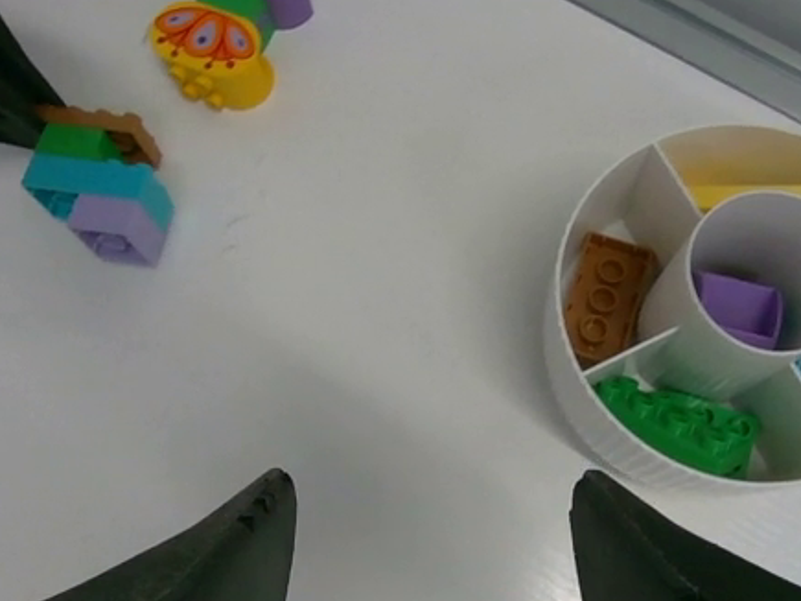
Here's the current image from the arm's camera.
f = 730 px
If I push the purple brick at (115, 227) from its right side, will it move toward the centre or away from the centre of the photo?
Away from the centre.
Which vertical edge of the picture, right or left, is nearest to the green brick at (74, 141)?
Left.
